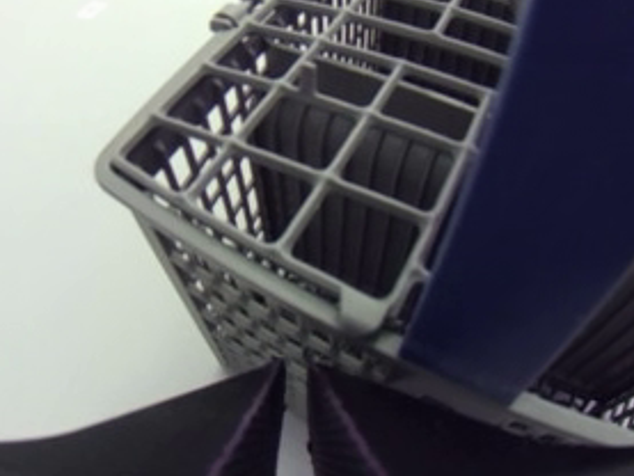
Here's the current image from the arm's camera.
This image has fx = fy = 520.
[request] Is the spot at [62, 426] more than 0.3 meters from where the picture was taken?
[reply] No.
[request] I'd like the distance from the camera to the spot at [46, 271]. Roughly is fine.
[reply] About 21 centimeters.
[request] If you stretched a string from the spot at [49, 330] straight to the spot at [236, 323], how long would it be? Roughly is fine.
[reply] About 12 centimeters.
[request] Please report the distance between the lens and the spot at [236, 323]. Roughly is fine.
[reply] About 12 centimeters.
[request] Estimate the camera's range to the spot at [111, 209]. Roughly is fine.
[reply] About 23 centimeters.
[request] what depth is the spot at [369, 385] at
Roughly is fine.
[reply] About 8 centimeters.
